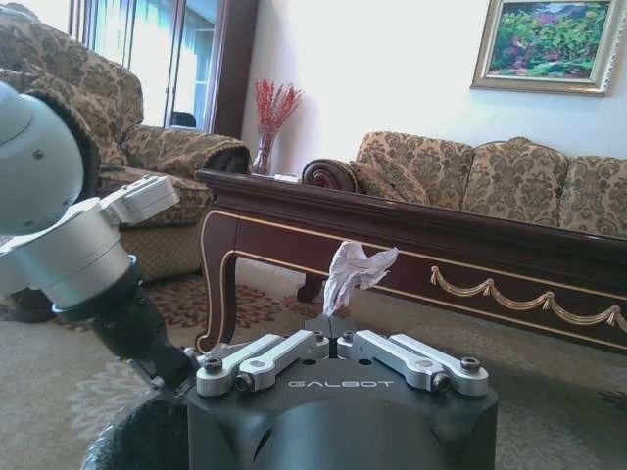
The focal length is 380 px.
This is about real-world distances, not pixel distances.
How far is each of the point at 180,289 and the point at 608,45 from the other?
282.4 cm

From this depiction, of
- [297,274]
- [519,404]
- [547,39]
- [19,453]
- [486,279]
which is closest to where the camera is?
[19,453]

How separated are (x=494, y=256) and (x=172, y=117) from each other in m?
2.991

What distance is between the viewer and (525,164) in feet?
7.524

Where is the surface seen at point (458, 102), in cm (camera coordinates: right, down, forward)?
(105.2, -94.5, 267.3)

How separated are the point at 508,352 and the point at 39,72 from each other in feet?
6.858

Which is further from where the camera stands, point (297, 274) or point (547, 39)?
point (547, 39)

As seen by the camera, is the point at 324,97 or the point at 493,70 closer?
the point at 493,70

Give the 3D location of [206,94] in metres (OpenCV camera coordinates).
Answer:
(-0.793, -1.106, 2.962)

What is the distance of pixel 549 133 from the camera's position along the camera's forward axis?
2.484m

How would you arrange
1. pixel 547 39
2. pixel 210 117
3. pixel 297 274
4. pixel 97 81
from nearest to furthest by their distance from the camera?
pixel 97 81 < pixel 297 274 < pixel 547 39 < pixel 210 117

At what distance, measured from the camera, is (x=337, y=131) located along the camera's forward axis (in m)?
3.010

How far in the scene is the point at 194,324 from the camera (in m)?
1.253

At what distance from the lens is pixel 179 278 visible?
5.557 ft

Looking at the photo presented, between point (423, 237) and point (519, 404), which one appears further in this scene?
point (519, 404)

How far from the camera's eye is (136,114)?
1.944 meters

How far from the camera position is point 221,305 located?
1.039m

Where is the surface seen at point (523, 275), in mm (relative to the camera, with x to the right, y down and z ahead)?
(426, 77, 756)

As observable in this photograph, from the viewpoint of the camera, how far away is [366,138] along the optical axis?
265.7cm

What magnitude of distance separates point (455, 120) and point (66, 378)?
105.30 inches

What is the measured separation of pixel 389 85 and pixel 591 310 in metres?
2.470

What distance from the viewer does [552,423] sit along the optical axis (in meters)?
0.997

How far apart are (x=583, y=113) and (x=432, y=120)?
0.917 m
